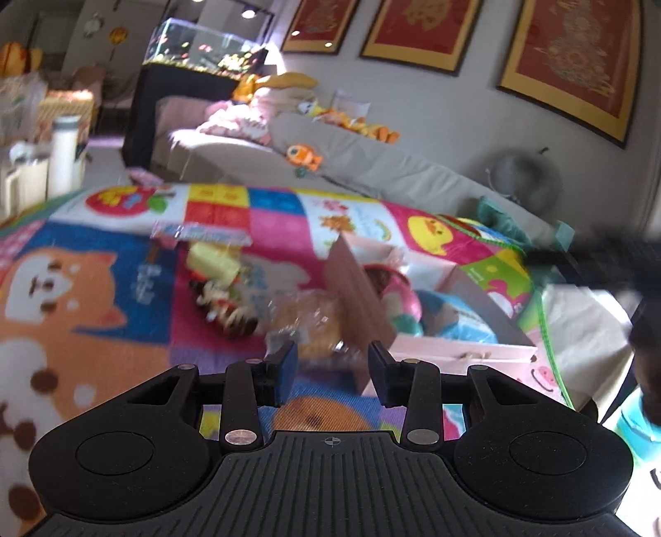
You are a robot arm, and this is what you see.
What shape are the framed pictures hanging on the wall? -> The framed pictures are rectangular.
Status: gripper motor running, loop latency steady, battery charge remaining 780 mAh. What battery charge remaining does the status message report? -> The status message reports 780 mAh of battery charge remaining.
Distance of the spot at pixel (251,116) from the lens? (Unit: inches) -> 70.7
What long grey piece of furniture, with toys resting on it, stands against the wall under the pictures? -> Sofa
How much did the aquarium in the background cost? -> The photo can't show what the aquarium cost, so I can't tell.
